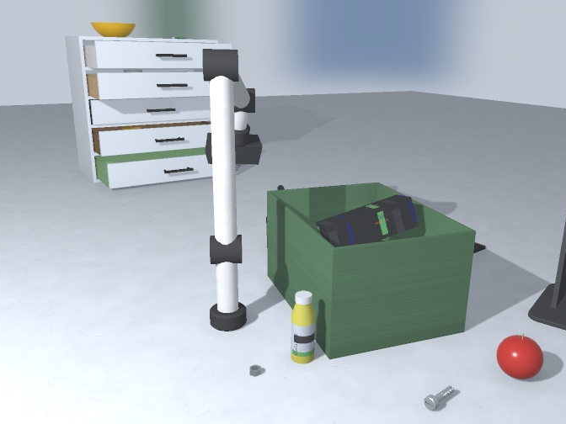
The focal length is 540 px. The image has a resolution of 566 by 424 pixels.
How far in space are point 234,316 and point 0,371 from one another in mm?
416

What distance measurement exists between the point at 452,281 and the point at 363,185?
0.407m

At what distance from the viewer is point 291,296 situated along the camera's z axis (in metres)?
1.173

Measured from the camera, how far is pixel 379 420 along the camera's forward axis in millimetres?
826

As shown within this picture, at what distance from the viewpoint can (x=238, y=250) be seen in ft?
3.435

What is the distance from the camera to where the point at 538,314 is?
112.7cm

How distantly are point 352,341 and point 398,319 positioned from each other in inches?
3.98

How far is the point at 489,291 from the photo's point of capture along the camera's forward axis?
125.8 cm

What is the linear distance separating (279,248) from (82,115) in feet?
4.472

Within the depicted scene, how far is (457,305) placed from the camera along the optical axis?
105.2 cm

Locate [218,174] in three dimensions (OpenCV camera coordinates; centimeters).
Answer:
(-12.0, -7.0, 101.0)

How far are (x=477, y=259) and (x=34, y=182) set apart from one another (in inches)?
68.35

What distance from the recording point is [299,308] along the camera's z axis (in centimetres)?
95.1

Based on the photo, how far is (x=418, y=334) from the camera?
3.411 feet

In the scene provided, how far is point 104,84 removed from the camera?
2004 millimetres

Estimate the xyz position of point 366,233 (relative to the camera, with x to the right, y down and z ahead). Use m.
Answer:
(0.176, 0.045, 1.117)

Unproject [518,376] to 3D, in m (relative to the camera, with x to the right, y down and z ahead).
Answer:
(0.405, 0.284, 0.899)
